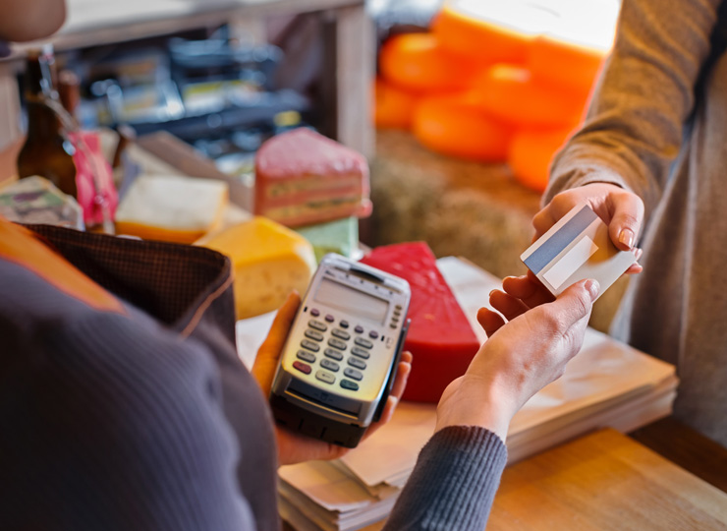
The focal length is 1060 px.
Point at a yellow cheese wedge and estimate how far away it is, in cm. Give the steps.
Position in the image: (264, 264)
Endpoints: (232, 227), (301, 295)
Apparent span = sqrt((301 - 232)^2 + (295 - 227)^2) = 97 px
True span: about 11.4 cm
Depth = focal length * true span / apparent span = 1060 * 11.4 / 97 = 124.6 cm
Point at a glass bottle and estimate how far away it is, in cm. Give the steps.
Position in the image: (45, 126)
Endpoints: (35, 49), (63, 191)
Apparent span = sqrt((63 - 35)^2 + (191 - 49)^2) = 145 px
True span: about 17.4 cm
Depth = focal length * true span / apparent span = 1060 * 17.4 / 145 = 127.2 cm
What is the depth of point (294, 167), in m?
1.450
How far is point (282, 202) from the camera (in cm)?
144.3
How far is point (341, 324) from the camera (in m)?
0.967
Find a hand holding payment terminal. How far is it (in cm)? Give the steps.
Position in the image: (341, 352)
Endpoints: (313, 437), (368, 265)
Apparent span = sqrt((368 - 313)^2 + (437 - 265)^2) = 181 px
True span: about 16.2 cm
Depth = focal length * true span / apparent span = 1060 * 16.2 / 181 = 94.9 cm
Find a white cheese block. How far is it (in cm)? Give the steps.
Position in the image: (171, 207)
Endpoints: (116, 213), (227, 202)
Apparent span = sqrt((227 - 116)^2 + (213 - 202)^2) = 112 px
True span: about 14.6 cm
Depth = focal length * true span / apparent span = 1060 * 14.6 / 112 = 138.2 cm
